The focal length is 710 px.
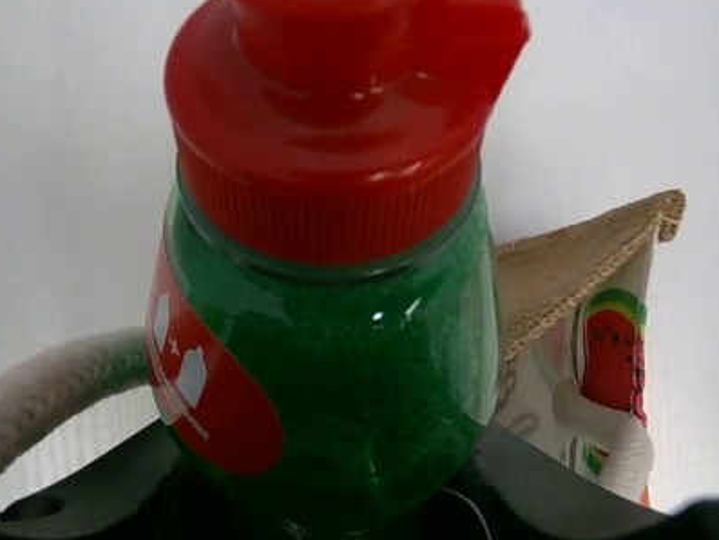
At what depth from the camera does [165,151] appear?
0.974 feet

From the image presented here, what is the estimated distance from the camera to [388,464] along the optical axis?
8.5cm

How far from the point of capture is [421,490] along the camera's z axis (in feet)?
0.298

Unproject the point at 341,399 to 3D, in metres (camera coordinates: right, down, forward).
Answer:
(-0.002, 0.014, 0.079)

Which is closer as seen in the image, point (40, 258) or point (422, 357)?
point (422, 357)

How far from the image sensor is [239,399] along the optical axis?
0.080 metres

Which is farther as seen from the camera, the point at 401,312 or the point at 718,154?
the point at 718,154

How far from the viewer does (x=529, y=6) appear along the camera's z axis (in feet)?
1.121

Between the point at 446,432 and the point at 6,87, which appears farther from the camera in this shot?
the point at 6,87

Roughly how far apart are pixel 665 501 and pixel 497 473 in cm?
29.0

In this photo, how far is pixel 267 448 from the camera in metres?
0.082

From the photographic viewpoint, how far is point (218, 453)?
0.086 metres

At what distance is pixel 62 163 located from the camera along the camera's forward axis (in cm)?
28.7

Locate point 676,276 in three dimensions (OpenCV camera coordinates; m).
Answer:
(0.154, 0.003, 0.346)

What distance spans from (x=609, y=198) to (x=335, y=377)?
29.5 cm

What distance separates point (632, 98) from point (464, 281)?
30.7 centimetres

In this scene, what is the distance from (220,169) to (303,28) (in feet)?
0.048

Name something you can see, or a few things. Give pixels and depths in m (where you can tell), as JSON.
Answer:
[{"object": "watermelon-print panel", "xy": [598, 365]}, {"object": "green bottle", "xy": [326, 374], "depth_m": 0.077}]
